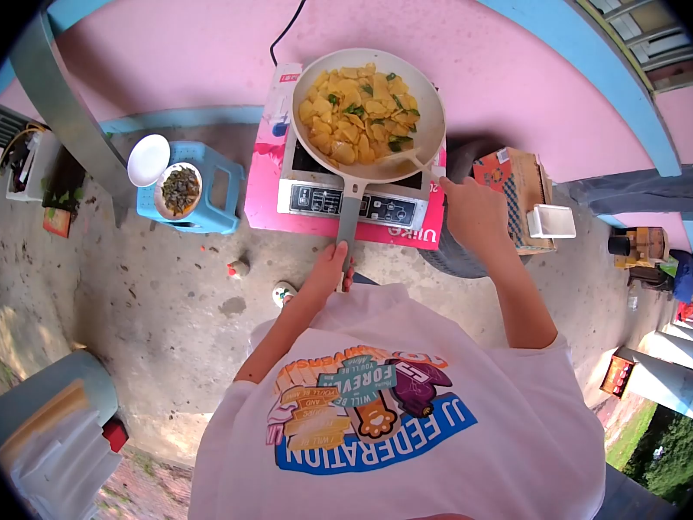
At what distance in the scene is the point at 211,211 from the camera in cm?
98.7

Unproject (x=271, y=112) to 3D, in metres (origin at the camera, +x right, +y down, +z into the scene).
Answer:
(-0.207, -0.407, 0.633)

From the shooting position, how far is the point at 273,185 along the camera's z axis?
654 millimetres

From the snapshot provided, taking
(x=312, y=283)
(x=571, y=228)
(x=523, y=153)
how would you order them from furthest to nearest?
(x=523, y=153) → (x=571, y=228) → (x=312, y=283)

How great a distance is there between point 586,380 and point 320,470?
3615 millimetres

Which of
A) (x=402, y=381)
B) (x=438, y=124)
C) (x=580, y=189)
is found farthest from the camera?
(x=580, y=189)

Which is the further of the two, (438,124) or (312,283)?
(438,124)

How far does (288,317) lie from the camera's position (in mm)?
383

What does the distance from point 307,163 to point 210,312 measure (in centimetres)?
115.4

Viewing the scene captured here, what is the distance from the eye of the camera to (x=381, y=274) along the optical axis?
4.824 ft

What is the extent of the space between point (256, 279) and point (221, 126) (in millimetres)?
870

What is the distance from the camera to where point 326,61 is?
18.37 inches

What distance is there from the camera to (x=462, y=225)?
30.1cm

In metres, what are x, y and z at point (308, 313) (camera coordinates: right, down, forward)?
(-0.058, 0.082, 0.401)

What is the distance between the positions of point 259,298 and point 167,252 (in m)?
0.615

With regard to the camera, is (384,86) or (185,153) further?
(185,153)

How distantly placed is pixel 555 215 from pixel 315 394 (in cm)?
97.9

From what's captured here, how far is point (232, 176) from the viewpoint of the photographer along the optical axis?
1.109m

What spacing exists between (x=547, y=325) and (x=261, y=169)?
683 millimetres

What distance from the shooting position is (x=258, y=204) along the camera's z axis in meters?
0.654

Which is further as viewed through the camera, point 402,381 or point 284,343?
point 284,343

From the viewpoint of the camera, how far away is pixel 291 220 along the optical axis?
2.169ft

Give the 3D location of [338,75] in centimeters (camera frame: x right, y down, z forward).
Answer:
(-2.1, -42.6, 50.8)
